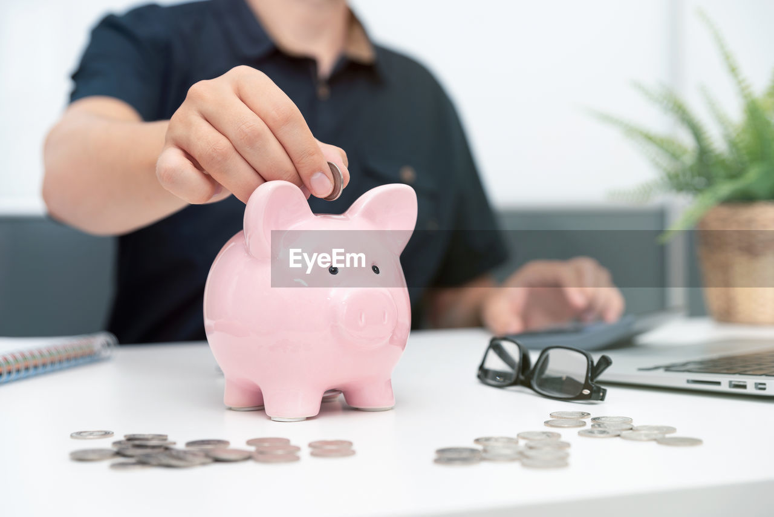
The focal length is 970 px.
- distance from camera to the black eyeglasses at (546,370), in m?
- 0.804 m
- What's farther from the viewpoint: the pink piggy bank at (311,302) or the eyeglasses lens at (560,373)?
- The eyeglasses lens
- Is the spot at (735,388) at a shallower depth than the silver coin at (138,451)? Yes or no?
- No
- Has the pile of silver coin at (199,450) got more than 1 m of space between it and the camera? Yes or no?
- No
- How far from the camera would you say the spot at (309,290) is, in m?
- 0.679 m
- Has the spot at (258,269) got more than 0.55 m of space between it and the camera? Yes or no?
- Yes
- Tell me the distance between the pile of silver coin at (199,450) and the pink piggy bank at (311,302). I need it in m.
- 0.129 m
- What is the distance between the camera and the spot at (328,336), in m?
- 0.680 m
